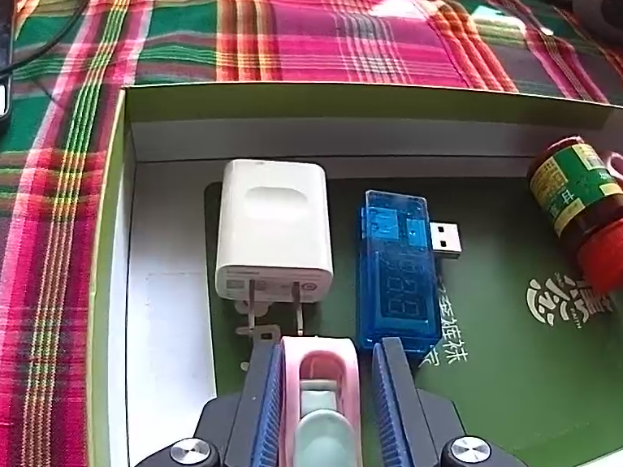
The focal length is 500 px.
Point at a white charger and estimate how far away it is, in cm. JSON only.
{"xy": [272, 227], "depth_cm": 14.1}
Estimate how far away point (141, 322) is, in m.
0.137
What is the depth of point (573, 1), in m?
0.336
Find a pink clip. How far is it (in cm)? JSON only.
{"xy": [322, 438], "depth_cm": 10.4}
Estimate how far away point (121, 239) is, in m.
0.141
